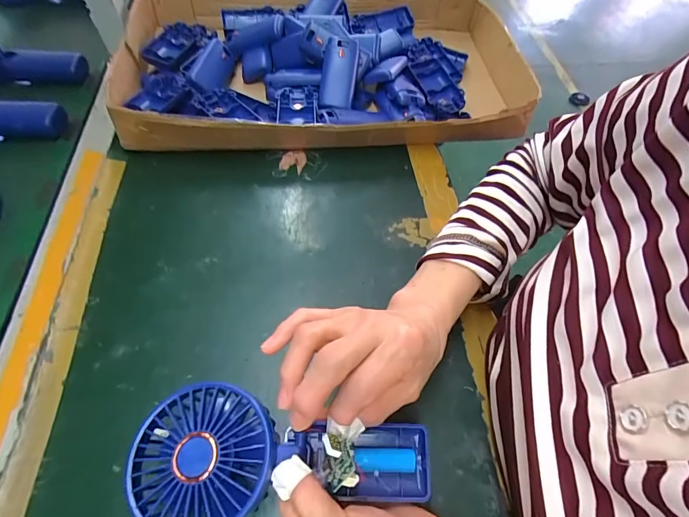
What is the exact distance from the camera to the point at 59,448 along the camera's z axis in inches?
11.86

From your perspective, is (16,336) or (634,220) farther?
(16,336)

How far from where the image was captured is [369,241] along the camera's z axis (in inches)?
16.59

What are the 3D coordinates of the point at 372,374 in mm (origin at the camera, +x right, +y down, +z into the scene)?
(16, 66, 221)

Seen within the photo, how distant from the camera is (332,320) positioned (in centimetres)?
24.5

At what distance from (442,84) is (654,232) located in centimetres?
39.9

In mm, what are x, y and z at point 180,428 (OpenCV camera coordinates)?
(-102, 106, 249)

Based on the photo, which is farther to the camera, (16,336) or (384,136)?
(384,136)

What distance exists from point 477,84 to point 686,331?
1.869ft

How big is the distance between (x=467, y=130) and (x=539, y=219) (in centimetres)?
18.3

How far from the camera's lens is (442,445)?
0.30m

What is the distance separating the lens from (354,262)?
40.6 cm

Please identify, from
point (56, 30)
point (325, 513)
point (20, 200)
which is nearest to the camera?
point (325, 513)

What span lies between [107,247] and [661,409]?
45.1cm

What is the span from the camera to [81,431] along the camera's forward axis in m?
0.31

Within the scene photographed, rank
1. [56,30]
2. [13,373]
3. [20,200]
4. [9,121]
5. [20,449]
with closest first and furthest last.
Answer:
[20,449] < [13,373] < [20,200] < [9,121] < [56,30]

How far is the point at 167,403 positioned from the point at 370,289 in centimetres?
20.5

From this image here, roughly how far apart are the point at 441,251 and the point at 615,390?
0.16 metres

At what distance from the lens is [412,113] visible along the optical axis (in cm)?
49.2

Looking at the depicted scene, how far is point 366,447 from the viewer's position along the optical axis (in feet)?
0.84

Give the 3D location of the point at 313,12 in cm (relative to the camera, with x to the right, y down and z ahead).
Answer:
(-4.6, -38.3, 61.5)

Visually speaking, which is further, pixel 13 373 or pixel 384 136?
pixel 384 136

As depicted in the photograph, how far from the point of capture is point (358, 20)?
2.116ft
